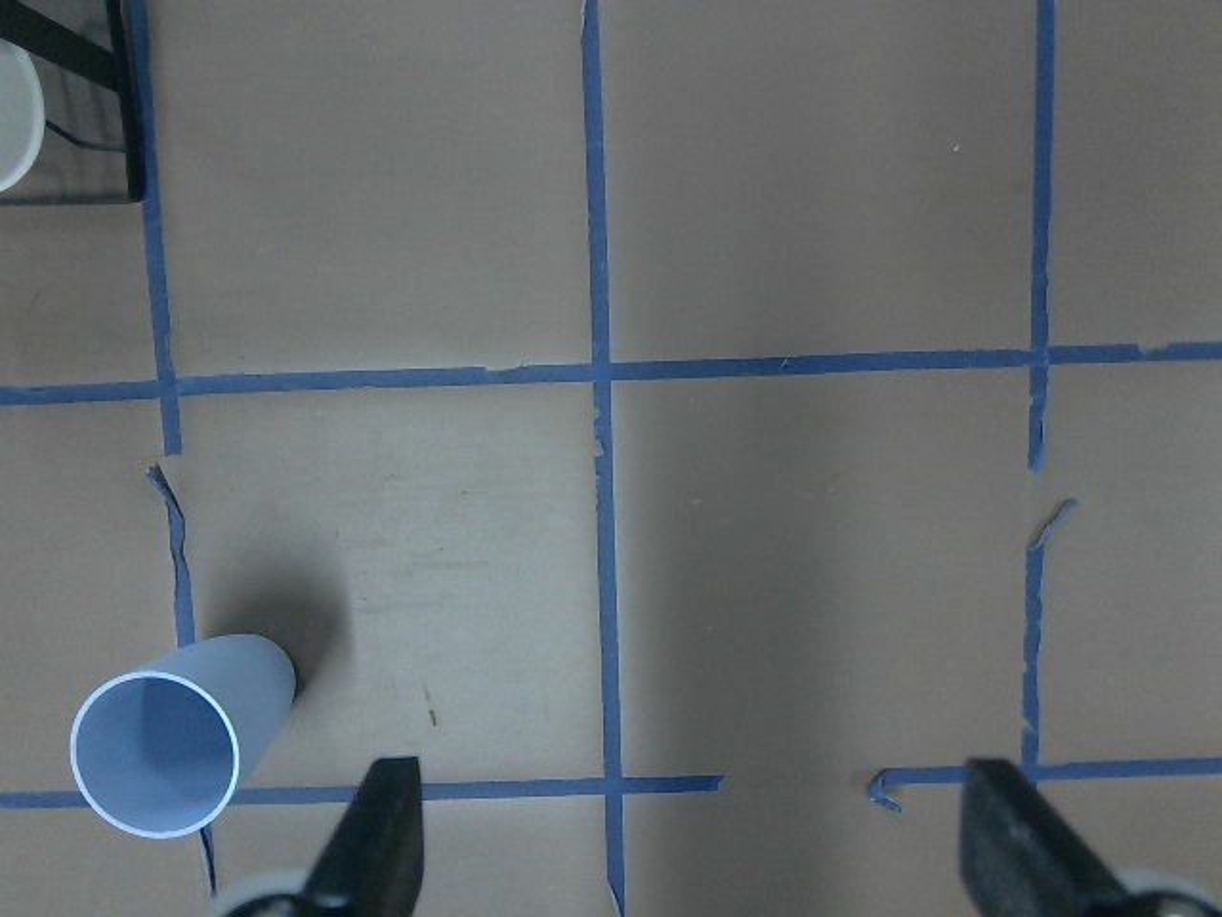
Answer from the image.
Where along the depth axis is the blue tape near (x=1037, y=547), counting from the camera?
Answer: approximately 49.9 centimeters
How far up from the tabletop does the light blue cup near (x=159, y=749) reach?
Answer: approximately 10.6 centimeters
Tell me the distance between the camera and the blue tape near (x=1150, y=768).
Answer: approximately 51.3 centimeters
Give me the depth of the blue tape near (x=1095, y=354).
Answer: approximately 48.6 centimeters
